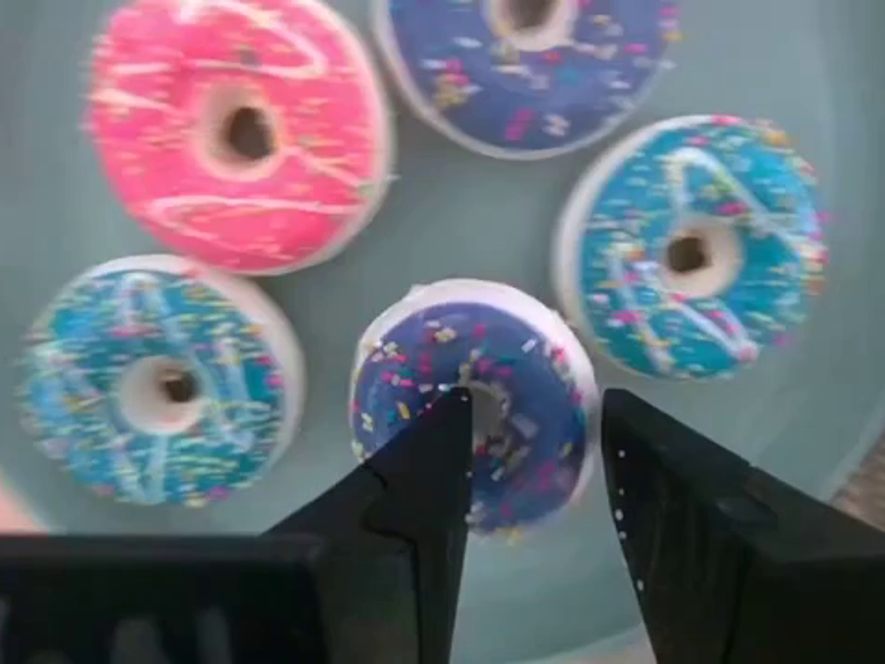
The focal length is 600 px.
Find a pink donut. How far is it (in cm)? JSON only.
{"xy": [240, 120], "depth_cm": 10.0}
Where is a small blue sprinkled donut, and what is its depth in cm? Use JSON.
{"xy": [163, 360], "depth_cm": 10.6}
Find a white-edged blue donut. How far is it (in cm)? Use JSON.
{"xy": [522, 72], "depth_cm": 9.2}
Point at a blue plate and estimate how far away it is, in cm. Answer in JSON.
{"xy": [837, 67], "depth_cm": 11.0}
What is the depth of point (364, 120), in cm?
9.4
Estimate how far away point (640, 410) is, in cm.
9.8
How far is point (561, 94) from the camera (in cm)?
9.3
